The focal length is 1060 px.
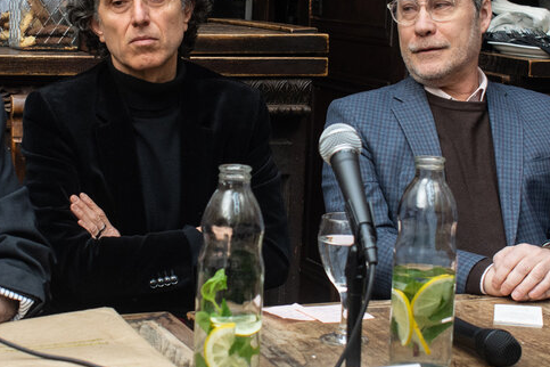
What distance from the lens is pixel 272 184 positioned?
233 centimetres

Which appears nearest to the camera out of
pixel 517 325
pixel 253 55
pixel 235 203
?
pixel 235 203

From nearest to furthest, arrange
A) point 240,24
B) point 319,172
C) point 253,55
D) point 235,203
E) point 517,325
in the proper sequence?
1. point 235,203
2. point 517,325
3. point 253,55
4. point 240,24
5. point 319,172

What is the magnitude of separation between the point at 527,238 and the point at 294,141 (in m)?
0.89

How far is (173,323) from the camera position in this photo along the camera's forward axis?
1644 mm

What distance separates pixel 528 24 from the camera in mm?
3667

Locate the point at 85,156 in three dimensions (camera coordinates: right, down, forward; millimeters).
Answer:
(-396, -56, 2204)

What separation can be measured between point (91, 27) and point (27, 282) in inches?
33.3

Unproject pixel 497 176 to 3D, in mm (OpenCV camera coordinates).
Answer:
(492, -17, 2405)

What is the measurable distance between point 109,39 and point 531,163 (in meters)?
0.97

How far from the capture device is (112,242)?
82.9 inches

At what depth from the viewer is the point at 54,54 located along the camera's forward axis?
2.75 metres

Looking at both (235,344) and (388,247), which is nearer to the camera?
(235,344)

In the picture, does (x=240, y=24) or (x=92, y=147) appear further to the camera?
(x=240, y=24)

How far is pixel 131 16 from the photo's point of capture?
2241mm

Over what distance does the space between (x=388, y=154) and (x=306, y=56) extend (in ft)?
2.52

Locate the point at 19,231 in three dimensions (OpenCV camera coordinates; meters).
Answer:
(-0.44, 0.08, 1.79)

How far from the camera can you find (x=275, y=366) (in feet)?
4.77

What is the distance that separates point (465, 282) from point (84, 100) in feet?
2.86

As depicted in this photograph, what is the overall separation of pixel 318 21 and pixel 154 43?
2362mm

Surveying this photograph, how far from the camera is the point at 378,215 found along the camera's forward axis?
2.23m

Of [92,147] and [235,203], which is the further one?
[92,147]

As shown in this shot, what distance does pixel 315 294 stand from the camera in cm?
429
